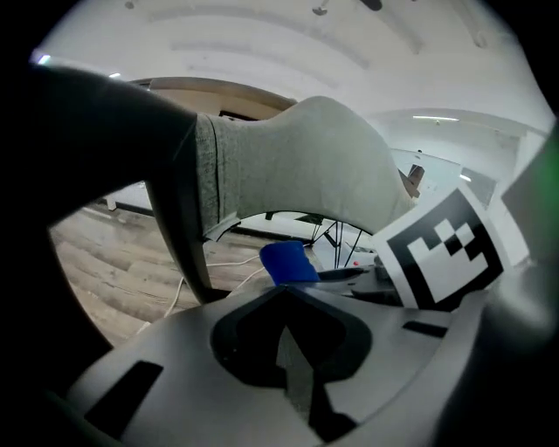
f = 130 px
the cloth at (288,261) distance from lens (cm) = 16
direct distance the backrest at (298,166)–the cloth at (288,261) (cm) = 16
deeper of point (240,114) and the backrest at (298,166) = point (240,114)
depth to point (161,261) (cm) = 55
